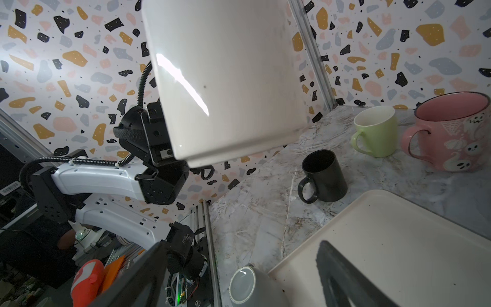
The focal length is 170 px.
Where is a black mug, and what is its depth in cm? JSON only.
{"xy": [331, 187], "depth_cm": 40.5}
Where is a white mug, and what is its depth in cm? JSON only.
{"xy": [254, 290], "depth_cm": 26.6}
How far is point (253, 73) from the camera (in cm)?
7.4
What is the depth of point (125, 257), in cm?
77.8
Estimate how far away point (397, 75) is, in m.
0.520
